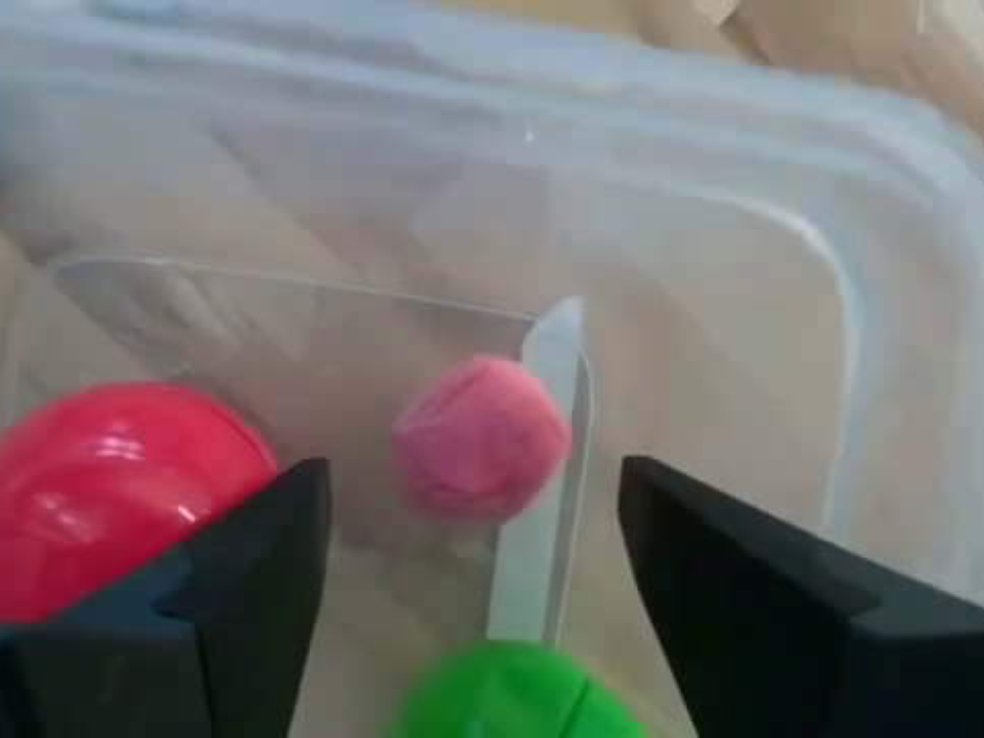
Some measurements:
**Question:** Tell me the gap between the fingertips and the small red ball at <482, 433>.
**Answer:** Around 0.4 in

